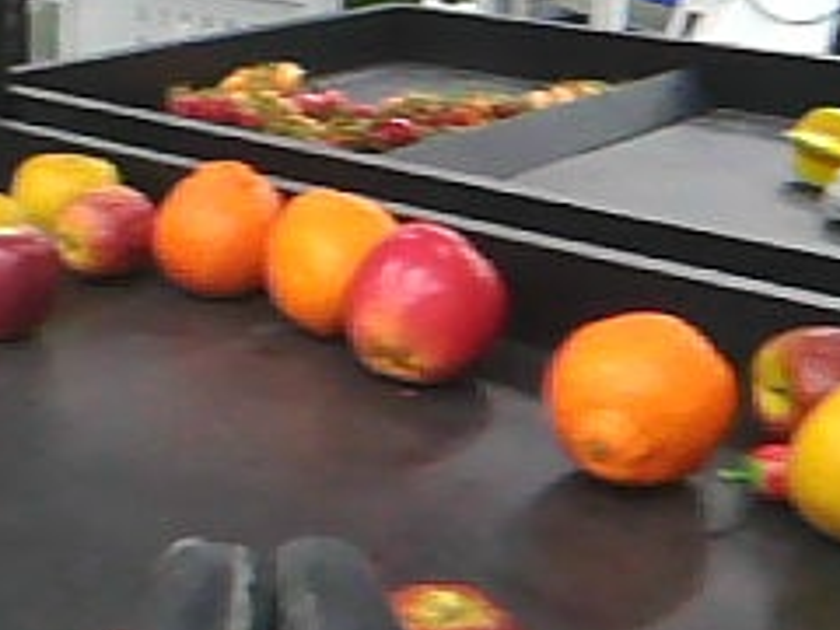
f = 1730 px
(1) A sideways reach starts at the bright pink-red apple and ends at the orange at (638, 390). Which image direction is that, right or left?
Solution: Right.
(2) With x increasing to the right across the image, is the x-coordinate of the bright pink-red apple greater than that of the orange at (638, 390)?
Solution: No.
